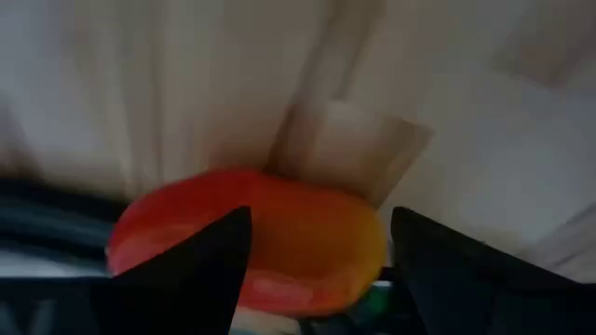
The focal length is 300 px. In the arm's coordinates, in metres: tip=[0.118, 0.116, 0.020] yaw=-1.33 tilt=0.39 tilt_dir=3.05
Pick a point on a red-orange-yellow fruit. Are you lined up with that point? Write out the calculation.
Red-orange-yellow fruit: at (278, 243)
Where the gripper would land: (333, 155)
Gap right in the image ~ -0.018 m
Gap up in the image ~ -0.008 m
Image right, in the arm's axes = (cos(yaw), sin(yaw)) = (cos(-1.33), sin(-1.33)) = (0.238, -0.971)
Image up, in the arm's axes = (-sin(yaw), cos(yaw)) = (0.971, 0.238)
Move = gap right * image right + gap up * image up = -0.018 * (0.238, -0.971) + (-0.008) * (0.971, 0.238) = (-0.012, 0.016) m
Goal = tip + move = (0.118, 0.116) + (-0.012, 0.016) = (0.106, 0.132) m
Distance to move = sqrt((-0.012)**2 + 0.016**2) = 0.02000 m
Lined up (within 0.02 m)? 0.02000 >= 0.02, so no
